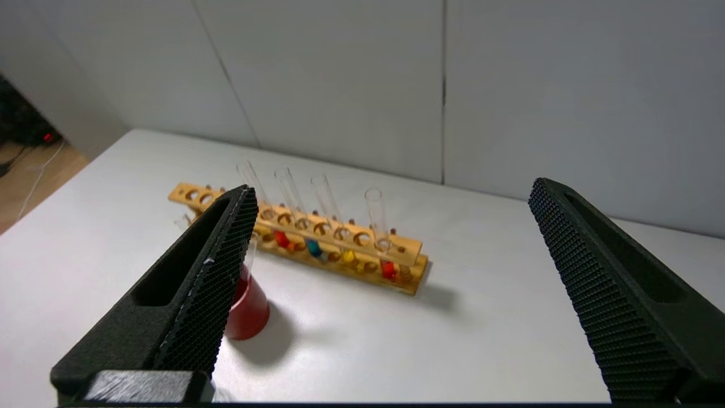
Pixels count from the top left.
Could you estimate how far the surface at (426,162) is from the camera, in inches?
Around 24.3 in
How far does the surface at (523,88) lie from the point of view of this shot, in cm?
Around 45.2 cm
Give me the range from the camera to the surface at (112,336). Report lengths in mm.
Around 71 mm
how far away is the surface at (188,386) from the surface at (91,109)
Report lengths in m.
Around 1.145 m
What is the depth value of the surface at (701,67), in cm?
Around 36.4 cm
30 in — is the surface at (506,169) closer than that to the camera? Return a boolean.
True
